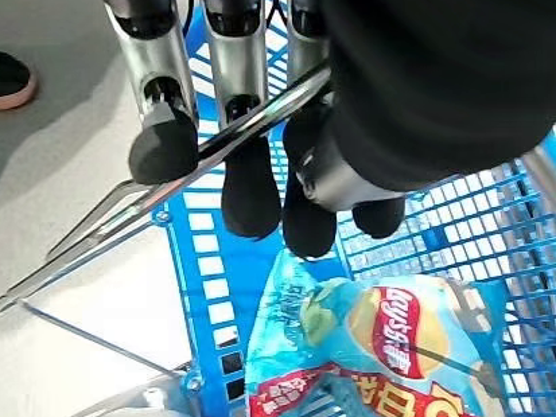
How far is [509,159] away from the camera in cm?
7.3

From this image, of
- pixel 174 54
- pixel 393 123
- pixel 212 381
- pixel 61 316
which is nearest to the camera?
pixel 393 123

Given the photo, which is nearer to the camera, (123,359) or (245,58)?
(245,58)

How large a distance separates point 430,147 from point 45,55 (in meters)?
0.73

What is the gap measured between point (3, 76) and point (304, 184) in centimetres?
64.6

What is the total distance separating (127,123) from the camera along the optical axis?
632mm

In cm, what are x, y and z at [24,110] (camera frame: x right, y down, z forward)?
(-38.4, -14.8, 61.6)

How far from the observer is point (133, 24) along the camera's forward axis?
0.334 ft

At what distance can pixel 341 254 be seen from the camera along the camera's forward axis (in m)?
0.42

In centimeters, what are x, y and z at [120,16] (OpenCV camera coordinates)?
(-3.8, -4.6, 10.0)

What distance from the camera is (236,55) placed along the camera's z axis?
0.406 ft

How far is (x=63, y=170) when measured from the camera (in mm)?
599

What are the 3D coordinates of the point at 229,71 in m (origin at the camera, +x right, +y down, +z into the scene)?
(-0.015, -0.041, 0.127)

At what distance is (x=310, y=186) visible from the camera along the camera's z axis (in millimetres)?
108

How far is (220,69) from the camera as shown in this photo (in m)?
0.13

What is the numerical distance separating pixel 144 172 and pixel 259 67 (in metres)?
0.05

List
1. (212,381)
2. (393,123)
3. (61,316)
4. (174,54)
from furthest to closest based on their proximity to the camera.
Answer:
1. (61,316)
2. (212,381)
3. (174,54)
4. (393,123)

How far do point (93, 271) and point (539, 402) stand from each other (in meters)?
0.51

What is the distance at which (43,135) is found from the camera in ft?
2.00

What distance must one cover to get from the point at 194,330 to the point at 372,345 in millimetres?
115

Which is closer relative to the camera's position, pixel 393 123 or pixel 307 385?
pixel 393 123

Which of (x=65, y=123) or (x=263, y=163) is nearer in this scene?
(x=263, y=163)

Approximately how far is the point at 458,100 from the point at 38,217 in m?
0.63
